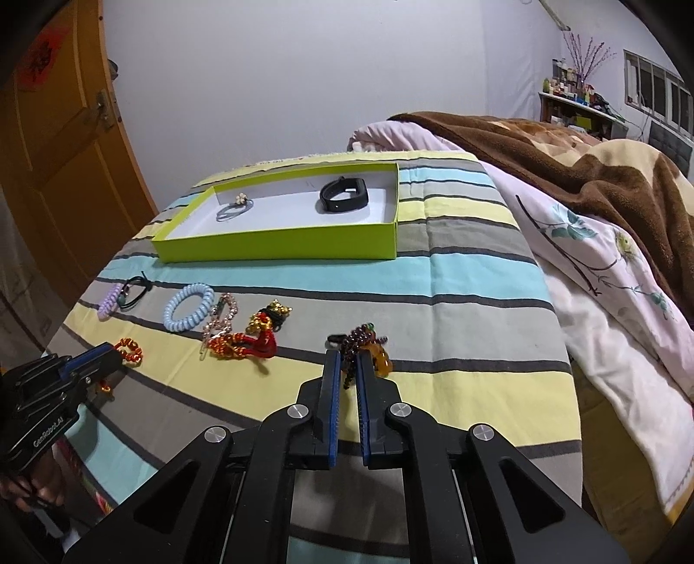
Between the spot at pixel (x=231, y=411) and the spot at pixel (x=177, y=159), which is at greater depth? -> The spot at pixel (x=177, y=159)
Determine whether the spot at pixel (x=207, y=145) is positioned farther from the camera than the spot at pixel (x=297, y=330). -> Yes
Need depth of the spot at pixel (x=409, y=85) from the camera. -> 112.6cm
